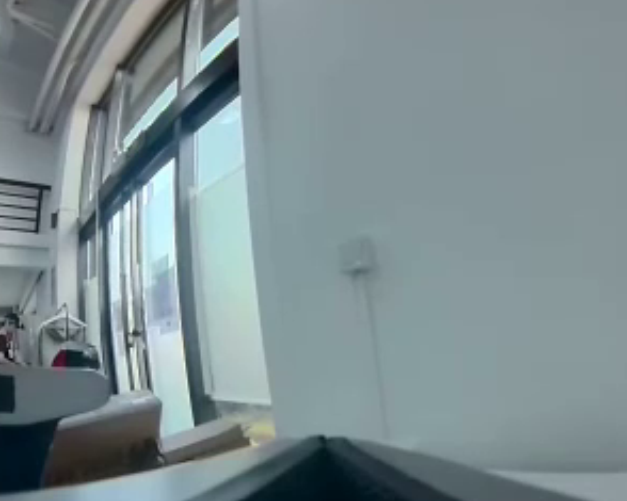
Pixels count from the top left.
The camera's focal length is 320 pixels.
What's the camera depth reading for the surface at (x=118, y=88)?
Roughly 3.77 metres.
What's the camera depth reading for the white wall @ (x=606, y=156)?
Roughly 0.47 metres.
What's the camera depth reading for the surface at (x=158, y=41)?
Roughly 3.31 metres.
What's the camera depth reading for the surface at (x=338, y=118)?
Roughly 0.90 metres.
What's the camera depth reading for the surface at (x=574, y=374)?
Roughly 0.47 metres.
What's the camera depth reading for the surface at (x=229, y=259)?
Roughly 1.72 metres.
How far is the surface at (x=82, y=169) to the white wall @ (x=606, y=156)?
Roughly 5.43 metres.
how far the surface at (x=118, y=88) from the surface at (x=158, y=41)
Roughly 0.95 metres.
